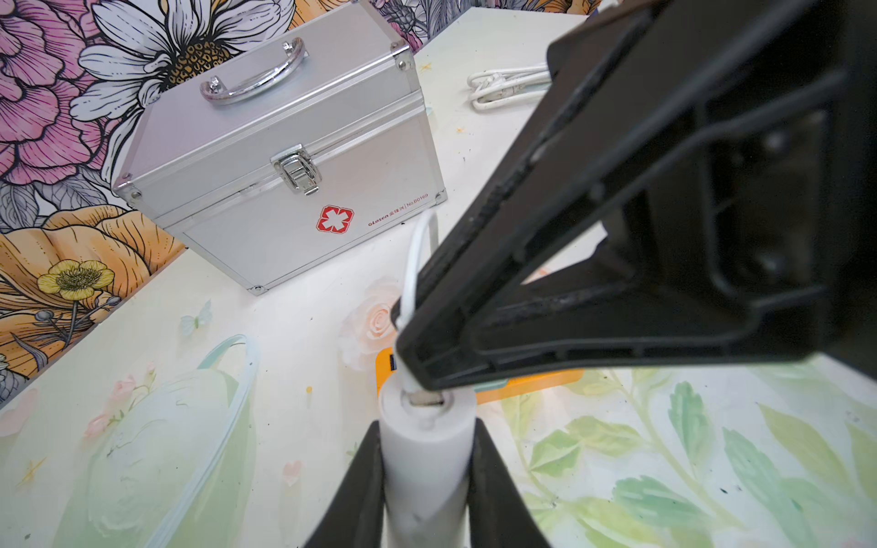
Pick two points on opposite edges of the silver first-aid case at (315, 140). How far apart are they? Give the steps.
Physical size ~ 24.7 cm
Edges: (155, 221), (420, 87)
Size in pixels = sqrt((420 - 155)**2 + (221 - 87)**2) = 297 px
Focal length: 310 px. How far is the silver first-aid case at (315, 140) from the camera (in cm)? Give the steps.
Depth = focal length * physical size / size in pixels = 310 * 24.7 / 297 = 25.8 cm
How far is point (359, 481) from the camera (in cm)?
6.6
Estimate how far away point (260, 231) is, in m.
0.303
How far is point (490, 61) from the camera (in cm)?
51.3
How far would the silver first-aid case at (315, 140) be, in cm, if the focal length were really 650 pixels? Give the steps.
Depth = focal length * physical size / size in pixels = 650 * 24.7 / 297 = 54.1 cm
